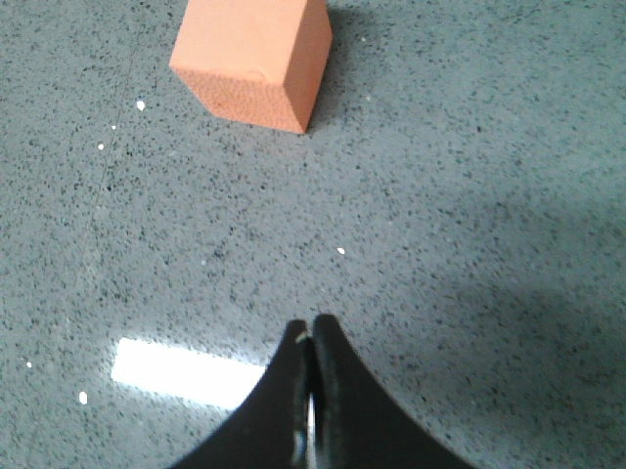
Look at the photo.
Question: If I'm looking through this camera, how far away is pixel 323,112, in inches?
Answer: 11.0 inches

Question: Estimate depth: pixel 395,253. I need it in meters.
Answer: 0.256 meters

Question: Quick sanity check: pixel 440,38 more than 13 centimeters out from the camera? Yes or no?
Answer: yes

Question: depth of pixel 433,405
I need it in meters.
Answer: 0.238 meters

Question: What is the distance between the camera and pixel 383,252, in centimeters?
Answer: 25.7 centimeters

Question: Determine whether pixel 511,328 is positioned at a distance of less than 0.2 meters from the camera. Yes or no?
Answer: no

